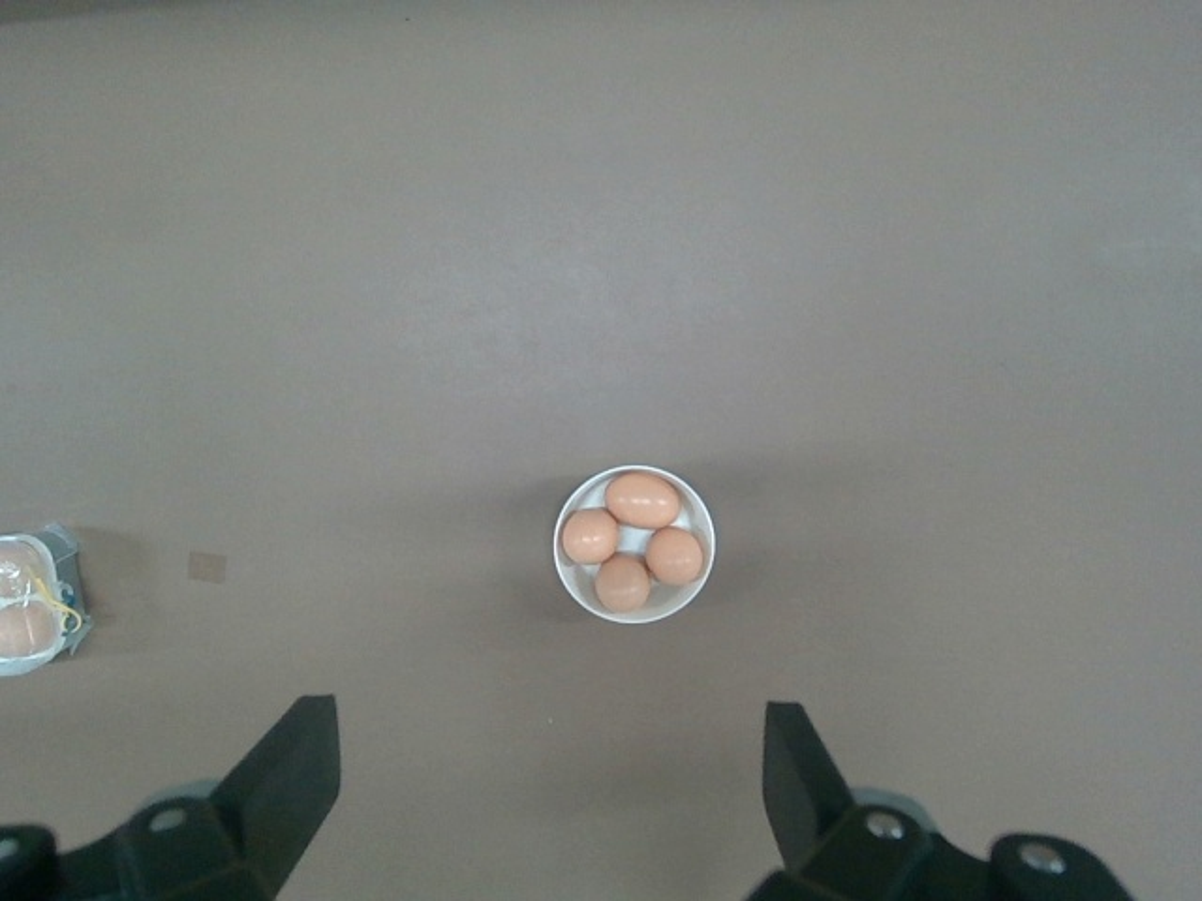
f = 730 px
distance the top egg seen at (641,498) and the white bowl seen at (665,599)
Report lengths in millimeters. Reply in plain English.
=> Straight-line distance, the top egg seen at (641,498) to the white bowl seen at (665,599): 80 millimeters.
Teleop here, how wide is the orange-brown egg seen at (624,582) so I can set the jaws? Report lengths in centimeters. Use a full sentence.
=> A grasp on the orange-brown egg seen at (624,582) requires a jaw opening of about 4.0 centimeters.
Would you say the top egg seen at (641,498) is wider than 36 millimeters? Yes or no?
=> Yes
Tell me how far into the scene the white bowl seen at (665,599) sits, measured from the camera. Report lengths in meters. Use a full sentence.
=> From where the picture was taken, the white bowl seen at (665,599) is about 0.549 meters away.
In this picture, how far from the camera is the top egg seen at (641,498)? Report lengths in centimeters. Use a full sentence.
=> The top egg seen at (641,498) is at a depth of 53.8 centimeters.
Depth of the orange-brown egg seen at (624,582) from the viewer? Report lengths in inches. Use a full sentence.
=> Relative to the camera, the orange-brown egg seen at (624,582) sits at a depth of 21.1 inches.
